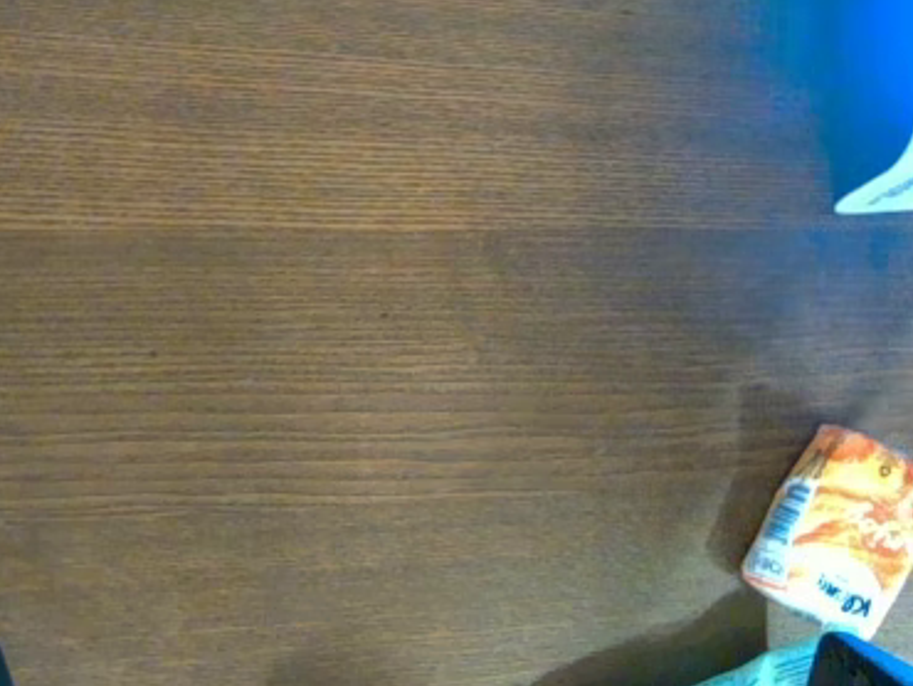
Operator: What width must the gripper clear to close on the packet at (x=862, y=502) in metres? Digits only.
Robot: 0.060
